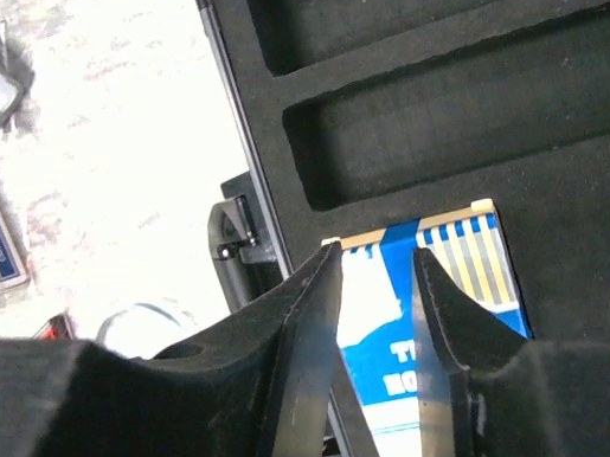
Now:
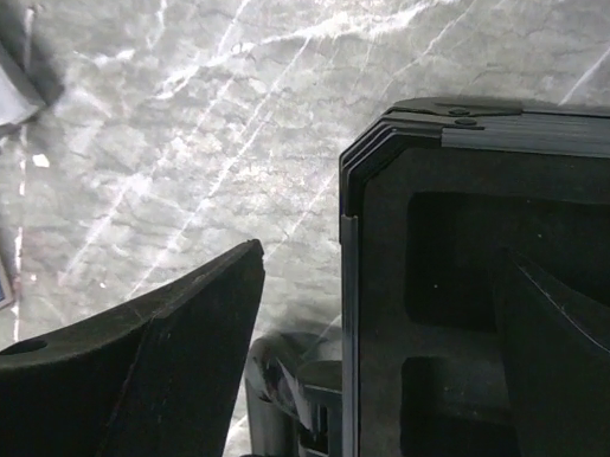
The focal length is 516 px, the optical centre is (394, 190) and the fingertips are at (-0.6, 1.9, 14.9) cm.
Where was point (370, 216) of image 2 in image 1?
[219, 4]
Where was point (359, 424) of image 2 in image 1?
[269, 189]
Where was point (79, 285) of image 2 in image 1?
[75, 242]
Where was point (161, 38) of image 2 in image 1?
[91, 5]
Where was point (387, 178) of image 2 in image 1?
out of view
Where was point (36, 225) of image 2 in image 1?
[34, 200]
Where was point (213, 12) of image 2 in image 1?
out of view
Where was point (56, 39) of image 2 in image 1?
[22, 38]
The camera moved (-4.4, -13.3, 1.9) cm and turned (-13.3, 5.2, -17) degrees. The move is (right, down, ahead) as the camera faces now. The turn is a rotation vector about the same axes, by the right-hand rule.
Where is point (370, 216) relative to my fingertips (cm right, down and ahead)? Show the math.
In image 1: (219, 4)
Lens distortion: small
With the camera's turn undone = (219, 4) rotated by (13.3, -5.2, 17) degrees = (231, -216)
Shift in y = -216 - 216 = -432 px
Pixels from centre = -216 - 190 = -406 px
Depth = (focal length · move down - pixels from centre · move ahead) / shift = (516 · (-13.3) - (-406) · 1.9) / (-432) = (-6862.8 - (-771.4)) / (-432) = -6091.4 / (-432) = 14.1 cm
Right of the camera = (x - centre x) · depth / focal length = (370 - 394) · 14.1 / 516 = -0.7 cm
Down from the camera = (y - centre y) · depth / focal length = (216 - 190) · 14.1 / 516 = 0.7 cm
From the fingertips = (right, down, depth) - fingertips = (-0.7, 0.7, 14.1) - (-0.6, 1.9, 14.9) = (-0.1, -1.2, -0.8) cm
Would the fingertips close on that exact spot? maybe
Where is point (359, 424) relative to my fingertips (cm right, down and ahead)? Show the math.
In image 1: (269, 189)
Lens distortion: small
With the camera's turn undone = (269, 189) rotated by (13.3, -5.2, 17) degrees = (238, 20)
Shift in y = 20 - 424 = -404 px
Pixels from centre = 20 - 190 = -170 px
Depth = (focal length · move down - pixels from centre · move ahead) / shift = (516 · (-13.3) - (-170) · 1.9) / (-404) = (-6862.8 - (-323)) / (-404) = -6539.8 / (-404) = 16.2 cm
Right of the camera = (x - centre x) · depth / focal length = (359 - 394) · 16.2 / 516 = -1.1 cm
Down from the camera = (y - centre y) · depth / focal length = (424 - 190) · 16.2 / 516 = 7.3 cm
From the fingertips = (right, down, depth) - fingertips = (-1.1, 7.3, 16.2) - (-0.6, 1.9, 14.9) = (-0.5, 5.4, 1.3) cm
Would the fingertips close on that exact spot? no
